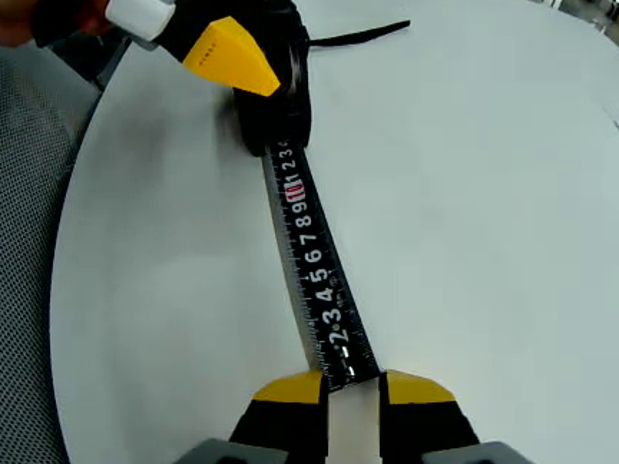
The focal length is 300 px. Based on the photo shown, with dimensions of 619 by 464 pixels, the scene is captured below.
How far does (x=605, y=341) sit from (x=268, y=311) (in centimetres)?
20.4

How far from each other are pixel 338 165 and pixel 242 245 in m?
0.075

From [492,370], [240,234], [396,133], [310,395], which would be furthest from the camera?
[396,133]

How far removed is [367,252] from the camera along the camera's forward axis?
154mm

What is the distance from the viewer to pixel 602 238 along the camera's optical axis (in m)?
0.142

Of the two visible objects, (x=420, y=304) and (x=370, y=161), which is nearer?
(x=420, y=304)

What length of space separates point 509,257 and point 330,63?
0.214 meters

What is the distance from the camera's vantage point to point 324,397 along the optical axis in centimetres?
9.0

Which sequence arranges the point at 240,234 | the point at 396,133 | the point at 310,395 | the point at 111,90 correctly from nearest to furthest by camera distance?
the point at 310,395 → the point at 240,234 → the point at 396,133 → the point at 111,90

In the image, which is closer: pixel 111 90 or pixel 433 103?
pixel 433 103

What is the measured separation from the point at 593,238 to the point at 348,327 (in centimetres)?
18.5

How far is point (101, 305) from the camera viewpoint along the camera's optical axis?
5.88 inches

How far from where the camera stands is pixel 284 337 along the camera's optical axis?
0.137 m

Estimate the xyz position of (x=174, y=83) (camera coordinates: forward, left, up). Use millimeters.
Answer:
(250, 137, 141)

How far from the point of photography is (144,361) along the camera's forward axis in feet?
0.438

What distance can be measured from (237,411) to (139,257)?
10.4cm

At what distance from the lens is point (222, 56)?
0.117 meters

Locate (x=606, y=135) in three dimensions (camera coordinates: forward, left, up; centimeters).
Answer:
(19.3, -31.1, 10.6)

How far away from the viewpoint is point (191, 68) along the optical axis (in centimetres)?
11.9

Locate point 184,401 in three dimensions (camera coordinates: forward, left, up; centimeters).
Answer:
(12.4, 6.5, -8.2)

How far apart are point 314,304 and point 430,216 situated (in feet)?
0.270

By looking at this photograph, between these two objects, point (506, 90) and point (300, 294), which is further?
point (506, 90)

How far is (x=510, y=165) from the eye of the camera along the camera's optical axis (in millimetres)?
176
